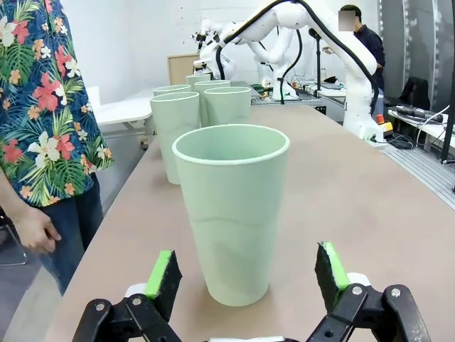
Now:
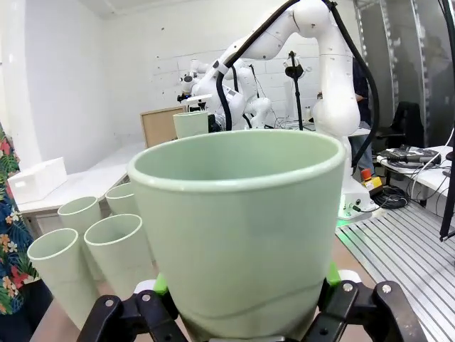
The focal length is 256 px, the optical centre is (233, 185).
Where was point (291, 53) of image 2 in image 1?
hidden
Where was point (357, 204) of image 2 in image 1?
[373, 138]
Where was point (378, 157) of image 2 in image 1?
[389, 110]
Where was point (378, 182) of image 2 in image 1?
[390, 126]
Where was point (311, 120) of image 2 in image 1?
[327, 80]
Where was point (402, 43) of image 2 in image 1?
[418, 24]
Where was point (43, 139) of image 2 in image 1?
hidden
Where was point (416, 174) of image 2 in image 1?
[421, 125]
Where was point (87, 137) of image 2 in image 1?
[109, 77]
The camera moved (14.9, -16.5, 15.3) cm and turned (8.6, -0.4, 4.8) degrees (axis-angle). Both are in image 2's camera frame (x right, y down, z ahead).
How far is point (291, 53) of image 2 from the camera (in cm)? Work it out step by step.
Same point in image 1: hidden, so can't triangulate
Estimated depth ≈ 189.3 cm
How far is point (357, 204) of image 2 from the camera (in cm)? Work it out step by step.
Same point in image 1: (373, 138)
Lens distortion: too large to triangulate
Estimated depth ≈ 82.5 cm
